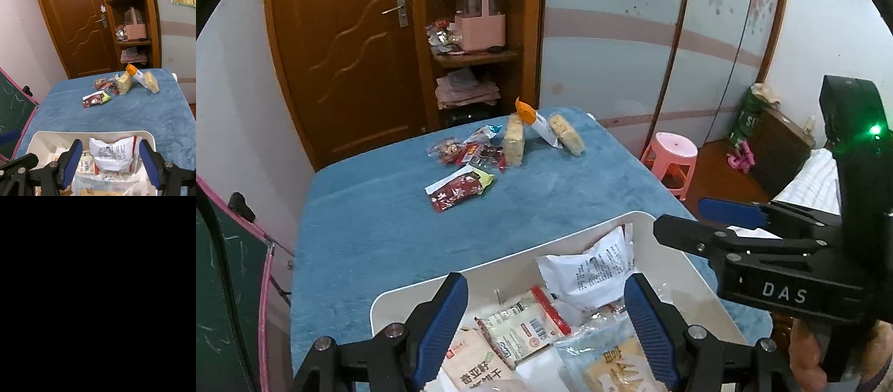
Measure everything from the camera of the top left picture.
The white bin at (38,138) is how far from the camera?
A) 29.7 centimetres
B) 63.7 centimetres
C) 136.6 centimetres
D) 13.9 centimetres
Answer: A
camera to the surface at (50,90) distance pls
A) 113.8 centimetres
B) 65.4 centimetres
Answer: B
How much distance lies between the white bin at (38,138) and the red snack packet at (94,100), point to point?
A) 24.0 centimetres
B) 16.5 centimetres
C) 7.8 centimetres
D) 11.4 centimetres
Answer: A
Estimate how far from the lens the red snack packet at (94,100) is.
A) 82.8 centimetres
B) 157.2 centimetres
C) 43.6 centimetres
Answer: C
